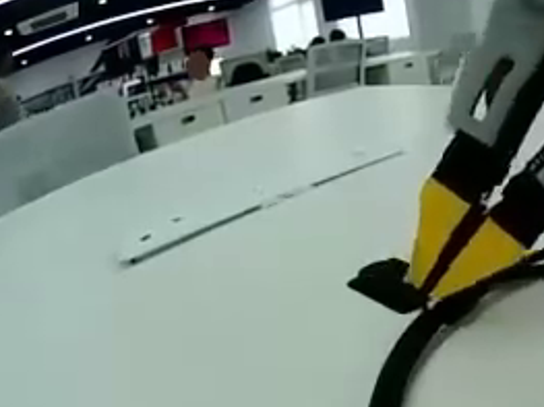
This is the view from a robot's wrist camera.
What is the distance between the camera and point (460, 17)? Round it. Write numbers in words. three hundred fifty-five centimetres
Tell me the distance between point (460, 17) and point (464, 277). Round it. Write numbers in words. four hundred fifteen centimetres
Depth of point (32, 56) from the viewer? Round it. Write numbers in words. six hundred thirteen centimetres
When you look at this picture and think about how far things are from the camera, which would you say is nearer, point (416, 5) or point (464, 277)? point (464, 277)
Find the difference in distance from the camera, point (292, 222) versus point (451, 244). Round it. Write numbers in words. seventeen centimetres
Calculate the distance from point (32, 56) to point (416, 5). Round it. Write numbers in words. five hundred eighty-three centimetres
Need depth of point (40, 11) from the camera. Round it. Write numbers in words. five hundred seven centimetres
